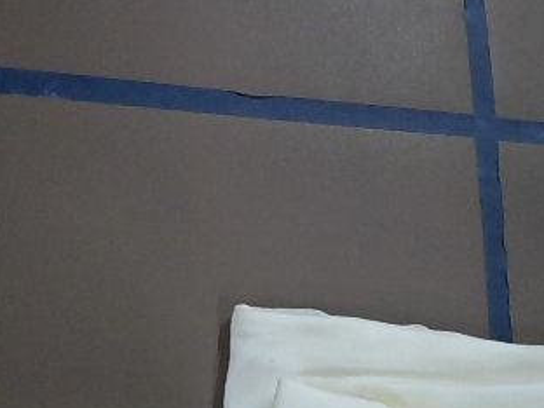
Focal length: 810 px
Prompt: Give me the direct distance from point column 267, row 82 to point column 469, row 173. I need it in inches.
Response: 3 in

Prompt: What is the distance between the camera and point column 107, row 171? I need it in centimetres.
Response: 28 cm

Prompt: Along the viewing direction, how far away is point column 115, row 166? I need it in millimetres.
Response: 285 mm

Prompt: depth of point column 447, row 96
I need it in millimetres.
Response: 323 mm

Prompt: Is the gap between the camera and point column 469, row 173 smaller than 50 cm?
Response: Yes

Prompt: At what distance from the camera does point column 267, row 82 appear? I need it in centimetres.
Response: 31 cm

